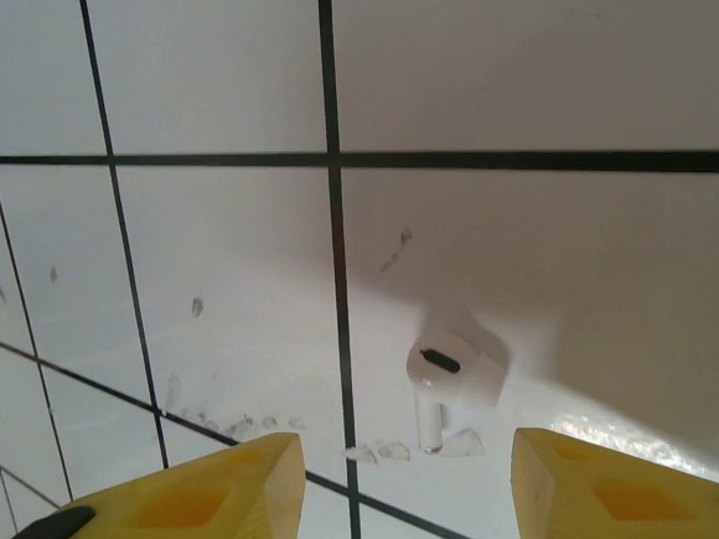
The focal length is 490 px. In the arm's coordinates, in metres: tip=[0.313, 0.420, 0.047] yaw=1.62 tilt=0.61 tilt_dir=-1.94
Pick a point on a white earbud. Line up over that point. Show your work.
White earbud: pixel (450, 372)
Going straight down, the gripper lands at: (455, 409)
Error right in the picture ≈ 0.000 m
Error up in the picture ≈ 0.010 m
Picture right, in the arm's axes = (cos(yaw), sin(yaw)) = (cos(1.62), sin(1.62)) = (-0.049, 0.999)
Picture up, in the arm's axes = (-sin(yaw), cos(yaw)) = (-0.999, -0.049)
Move = error right * picture right + error up * picture up = 0.000 * (-0.049, 0.999) + 0.010 * (-0.999, -0.049) = (-0.010, 0.000) m
Target = tip + move = (0.313, 0.420) + (-0.010, 0.000) = (0.303, 0.420) m
Distance to move = sqrt((-0.010)^2 + 0.000^2) = 0.010 m
Lined up already (within 0.02 m)? 0.010 < 0.02, so yes
